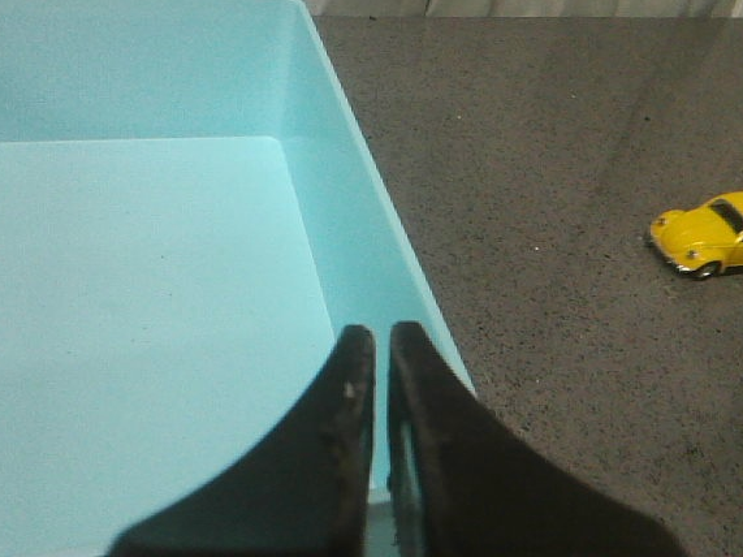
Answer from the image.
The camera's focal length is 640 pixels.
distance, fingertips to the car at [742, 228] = 0.377m.
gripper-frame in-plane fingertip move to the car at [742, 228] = 0.235m to the right, then 0.079m down.
